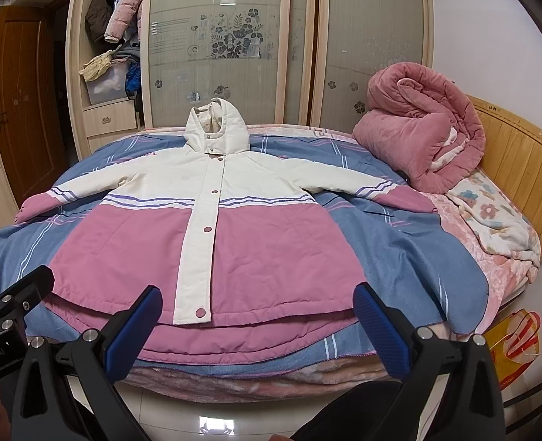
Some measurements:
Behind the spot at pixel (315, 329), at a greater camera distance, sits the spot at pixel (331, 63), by 75.9 centimetres.
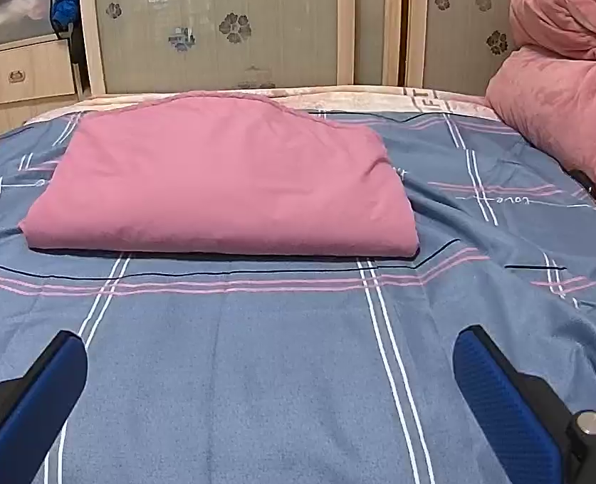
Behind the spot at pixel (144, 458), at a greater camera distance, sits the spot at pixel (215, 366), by 8.4 centimetres.
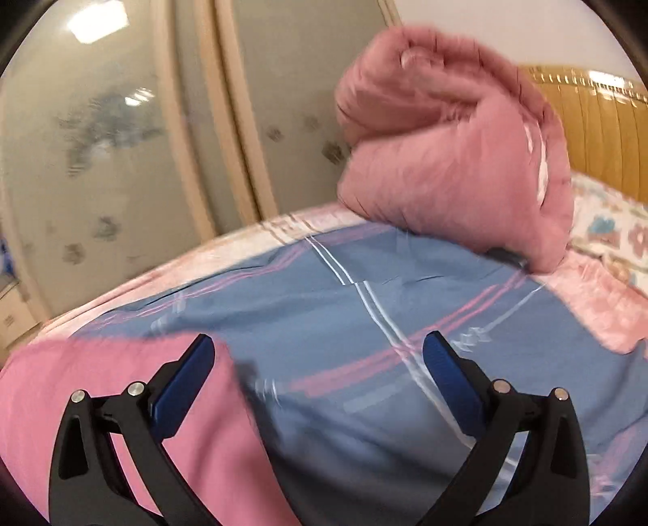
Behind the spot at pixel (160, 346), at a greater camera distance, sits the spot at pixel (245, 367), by 5.3 centimetres.
